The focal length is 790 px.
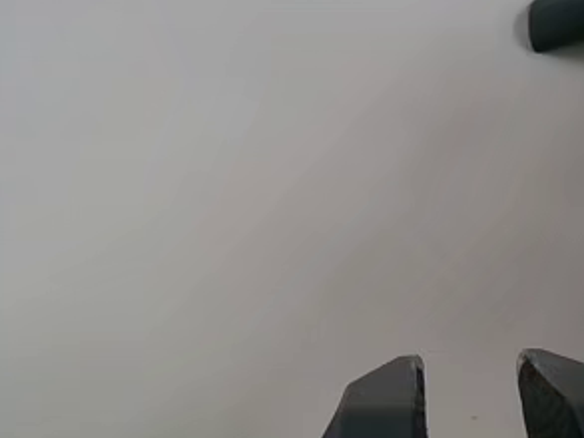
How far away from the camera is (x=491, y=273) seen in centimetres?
24.3

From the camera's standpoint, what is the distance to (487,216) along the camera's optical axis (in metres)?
0.265

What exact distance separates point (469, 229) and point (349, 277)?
0.046m

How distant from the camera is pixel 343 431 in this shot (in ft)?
0.241

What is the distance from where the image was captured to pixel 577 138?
0.977 feet

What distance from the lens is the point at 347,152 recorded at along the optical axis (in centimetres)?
29.6

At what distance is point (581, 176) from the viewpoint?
0.279 metres

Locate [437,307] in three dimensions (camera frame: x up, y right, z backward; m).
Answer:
(-0.027, 0.044, -0.232)

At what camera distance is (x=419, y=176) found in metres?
0.283

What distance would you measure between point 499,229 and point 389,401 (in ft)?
0.631

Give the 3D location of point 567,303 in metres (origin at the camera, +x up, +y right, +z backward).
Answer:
(-0.026, 0.084, -0.231)

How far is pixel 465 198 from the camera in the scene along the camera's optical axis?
0.272 metres

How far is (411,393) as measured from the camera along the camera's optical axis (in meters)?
0.079

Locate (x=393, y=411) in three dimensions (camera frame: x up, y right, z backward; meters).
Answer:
(-0.019, 0.010, -0.075)
